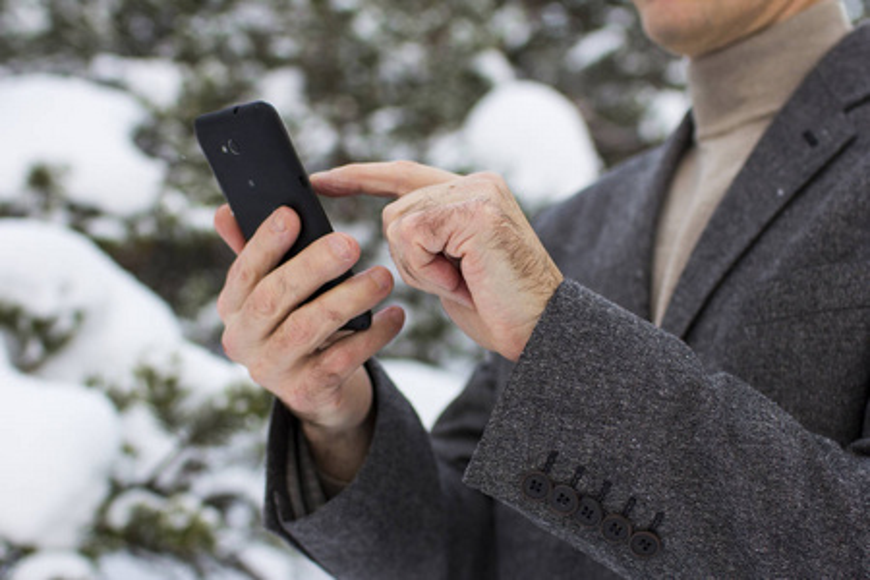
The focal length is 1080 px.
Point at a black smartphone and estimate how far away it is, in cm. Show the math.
Pixel: (263, 176)
Endpoints: (219, 111), (366, 327)
Size in pixels = sqrt((366 - 219)^2 + (327 - 111)^2) = 261 px
True size: about 12.5 cm
Depth = focal length * true size / size in pixels = 1080 * 12.5 / 261 = 51.7 cm
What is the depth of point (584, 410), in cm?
45.5
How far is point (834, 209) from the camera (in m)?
0.554
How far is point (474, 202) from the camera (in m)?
0.452
